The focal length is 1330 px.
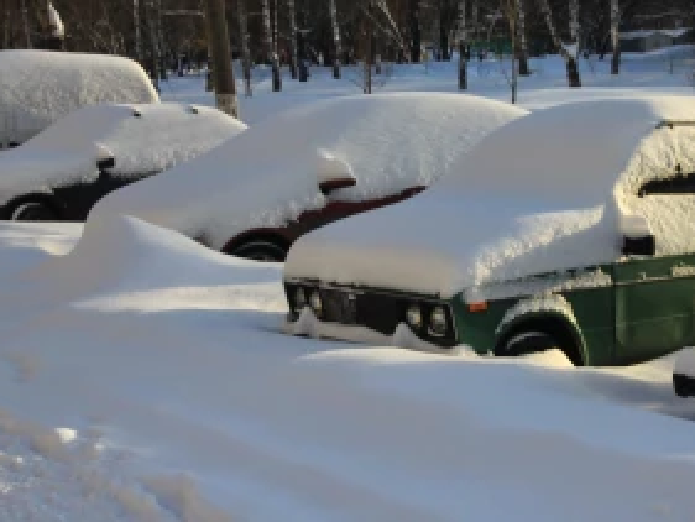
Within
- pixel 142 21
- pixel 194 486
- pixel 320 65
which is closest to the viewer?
pixel 194 486

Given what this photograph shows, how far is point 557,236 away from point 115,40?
40.0 m

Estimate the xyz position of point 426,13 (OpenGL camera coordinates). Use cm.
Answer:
(332, 1035, -5565)

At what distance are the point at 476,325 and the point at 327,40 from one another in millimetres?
53015

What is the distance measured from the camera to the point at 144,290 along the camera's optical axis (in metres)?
8.63

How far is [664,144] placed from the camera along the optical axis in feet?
23.4

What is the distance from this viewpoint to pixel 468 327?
623 centimetres

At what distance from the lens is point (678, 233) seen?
22.7ft

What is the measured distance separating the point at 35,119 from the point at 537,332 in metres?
10.9

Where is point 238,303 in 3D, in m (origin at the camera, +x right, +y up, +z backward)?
(-0.68, -0.26, -8.43)

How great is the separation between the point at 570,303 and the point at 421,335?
2.50 ft

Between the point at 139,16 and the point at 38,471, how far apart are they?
3898 cm

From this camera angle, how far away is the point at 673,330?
6935 mm

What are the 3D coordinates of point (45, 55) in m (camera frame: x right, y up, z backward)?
(-3.68, 2.52, -16.74)

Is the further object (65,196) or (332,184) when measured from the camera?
(65,196)

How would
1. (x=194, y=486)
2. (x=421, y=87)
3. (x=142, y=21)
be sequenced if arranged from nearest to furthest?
(x=194, y=486), (x=421, y=87), (x=142, y=21)

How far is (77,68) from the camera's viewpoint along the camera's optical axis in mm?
16548

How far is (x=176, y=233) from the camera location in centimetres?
954

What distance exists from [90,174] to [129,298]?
4996 millimetres

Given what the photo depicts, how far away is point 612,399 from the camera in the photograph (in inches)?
228

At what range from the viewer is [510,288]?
6315 mm

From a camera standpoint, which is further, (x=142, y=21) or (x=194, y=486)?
(x=142, y=21)

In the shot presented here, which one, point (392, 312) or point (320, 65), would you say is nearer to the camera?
point (392, 312)
